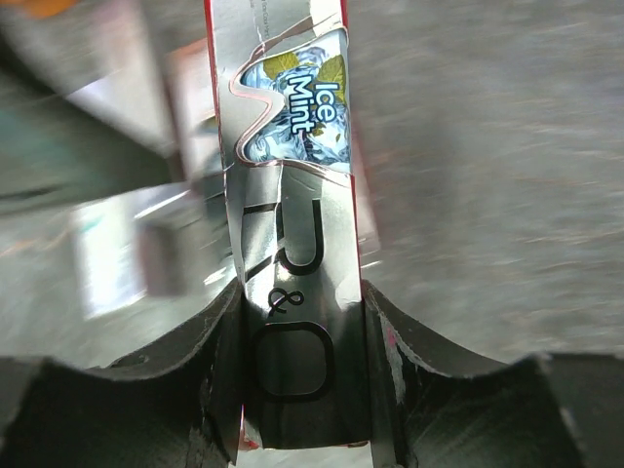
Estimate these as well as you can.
1. Need to know how much deeper the surface at (594, 54) is than the surface at (308, 93).
(a) 202 millimetres
(b) 98 millimetres
(c) 47 millimetres
(d) 417 millimetres
(b) 98 millimetres
2. Compared with the surface at (102, 331), is the surface at (393, 379) farther from the camera?
(a) No
(b) Yes
(a) No
3. How far away does the surface at (411, 62) sit from the point where this was shot?
(a) 391 millimetres
(b) 606 millimetres
(c) 162 millimetres
(d) 252 millimetres
(d) 252 millimetres
